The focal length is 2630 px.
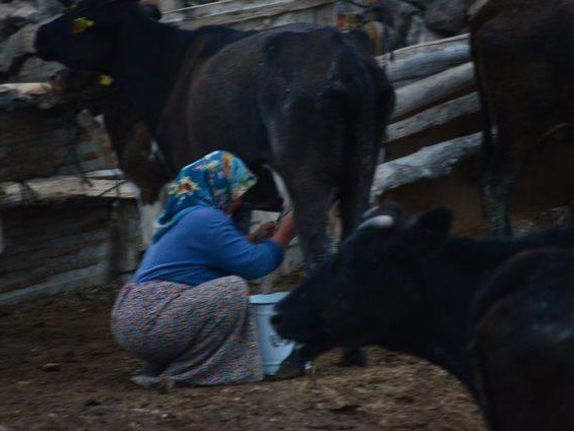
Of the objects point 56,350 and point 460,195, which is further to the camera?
point 460,195

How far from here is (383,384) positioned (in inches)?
470

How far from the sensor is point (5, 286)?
702 inches

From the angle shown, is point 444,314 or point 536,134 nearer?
point 444,314

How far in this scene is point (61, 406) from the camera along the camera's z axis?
11.9 m

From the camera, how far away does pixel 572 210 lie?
19151 millimetres

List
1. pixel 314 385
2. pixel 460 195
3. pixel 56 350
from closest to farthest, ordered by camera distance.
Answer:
pixel 314 385, pixel 56 350, pixel 460 195

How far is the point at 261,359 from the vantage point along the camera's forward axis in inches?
498

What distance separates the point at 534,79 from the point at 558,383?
27.4 ft

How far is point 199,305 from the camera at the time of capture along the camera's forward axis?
12131 millimetres

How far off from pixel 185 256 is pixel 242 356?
0.57 metres

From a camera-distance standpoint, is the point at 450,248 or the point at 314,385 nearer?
the point at 450,248

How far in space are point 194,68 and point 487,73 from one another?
1755 mm

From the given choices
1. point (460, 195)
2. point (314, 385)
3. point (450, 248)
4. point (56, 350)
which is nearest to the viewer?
point (450, 248)

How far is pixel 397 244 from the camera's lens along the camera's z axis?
339 inches

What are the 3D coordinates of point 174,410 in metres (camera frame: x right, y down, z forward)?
(-0.49, 0.85, 11.48)

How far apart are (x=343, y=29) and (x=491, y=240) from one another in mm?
9742

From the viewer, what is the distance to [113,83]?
1707cm

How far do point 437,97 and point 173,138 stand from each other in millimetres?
3117

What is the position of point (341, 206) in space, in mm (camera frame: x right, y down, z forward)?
(290, -46, 13861)

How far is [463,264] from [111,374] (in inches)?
201

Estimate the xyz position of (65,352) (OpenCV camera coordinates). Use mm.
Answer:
(-1251, 772, 14822)

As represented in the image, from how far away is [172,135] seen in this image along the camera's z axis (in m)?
15.9
